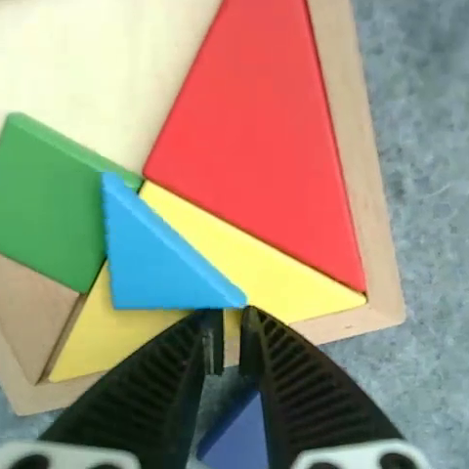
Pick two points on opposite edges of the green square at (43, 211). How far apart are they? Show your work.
True size ≈ 3.6 cm
Edges: (19, 262), (78, 143)
Size in the image = √((78 − 19)² + (262 − 143)²) = 133 px
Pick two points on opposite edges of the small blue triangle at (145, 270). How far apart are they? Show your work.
True size ≈ 2.5 cm
Edges: (113, 305), (179, 234)
Size in the image = √((179 − 113)² + (305 − 234)²) = 97 px
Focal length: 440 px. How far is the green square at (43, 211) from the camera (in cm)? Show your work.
Distance from the camera = focal length × true size ÷ size in the image = 440 × 3.6 ÷ 133 = 11.9 cm
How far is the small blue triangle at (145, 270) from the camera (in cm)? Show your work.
Distance from the camera = focal length × true size ÷ size in the image = 440 × 2.5 ÷ 97 = 11.3 cm
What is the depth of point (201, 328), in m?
0.109
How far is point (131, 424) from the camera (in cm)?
8.1
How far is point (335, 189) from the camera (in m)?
0.113
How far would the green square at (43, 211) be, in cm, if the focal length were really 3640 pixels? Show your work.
Distance from the camera = focal length × true size ÷ size in the image = 3640 × 3.6 ÷ 133 = 98.5 cm
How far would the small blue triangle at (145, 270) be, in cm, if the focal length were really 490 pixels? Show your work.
Distance from the camera = focal length × true size ÷ size in the image = 490 × 2.5 ÷ 97 = 12.6 cm
